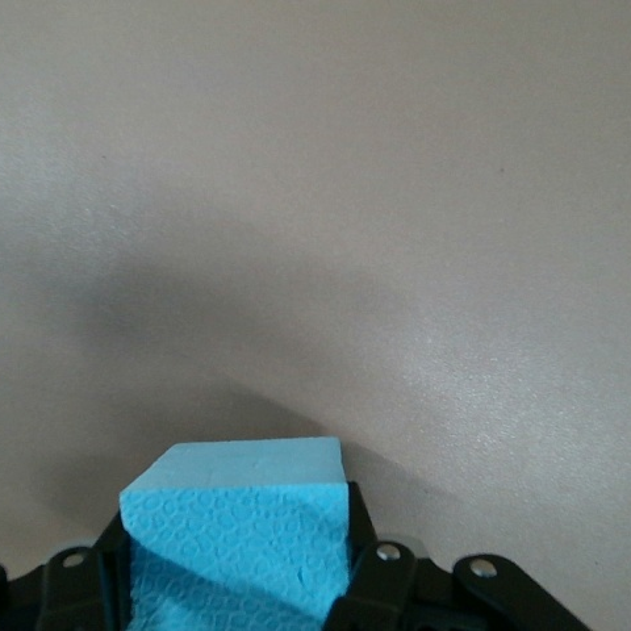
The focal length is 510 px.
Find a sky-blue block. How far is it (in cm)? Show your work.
Location: (234, 525)
Edges: (130, 534), (346, 534)
Size in the image = 346 - 130 = 216 px
Physical size ~ 5.2 cm
Depth = focal length * physical size / size in the image = 510 * 5.2 / 216 = 12.3 cm
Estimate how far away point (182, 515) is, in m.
0.12
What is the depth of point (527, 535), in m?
0.19
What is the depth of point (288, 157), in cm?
20.0
